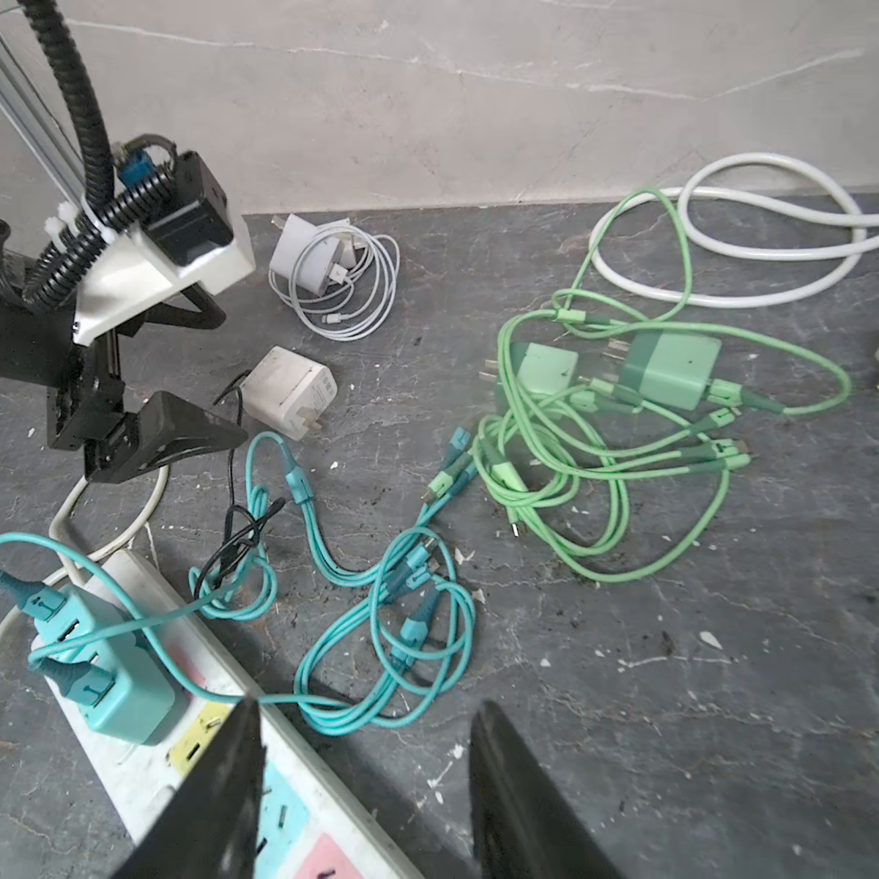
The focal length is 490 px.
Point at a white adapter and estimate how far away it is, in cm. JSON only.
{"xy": [287, 389], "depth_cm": 36.7}
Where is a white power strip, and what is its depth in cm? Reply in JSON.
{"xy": [340, 847], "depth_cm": 20.6}
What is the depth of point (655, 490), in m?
0.282
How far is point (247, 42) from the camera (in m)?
0.477
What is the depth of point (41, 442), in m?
0.470
